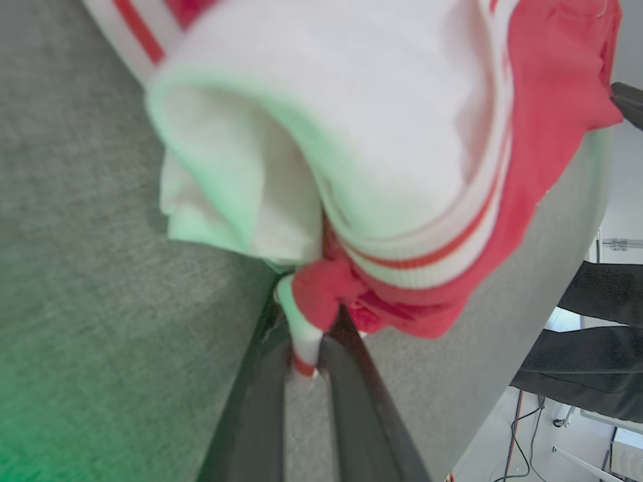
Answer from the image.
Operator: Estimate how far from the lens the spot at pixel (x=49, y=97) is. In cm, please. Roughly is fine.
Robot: 6 centimeters
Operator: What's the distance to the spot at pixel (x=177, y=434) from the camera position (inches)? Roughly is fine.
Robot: 3 inches
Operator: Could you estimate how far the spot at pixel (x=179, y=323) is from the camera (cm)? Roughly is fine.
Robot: 8 centimeters
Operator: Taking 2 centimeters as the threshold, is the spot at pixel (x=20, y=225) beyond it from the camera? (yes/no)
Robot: Yes
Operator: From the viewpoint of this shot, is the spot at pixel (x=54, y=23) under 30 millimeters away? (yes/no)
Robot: No
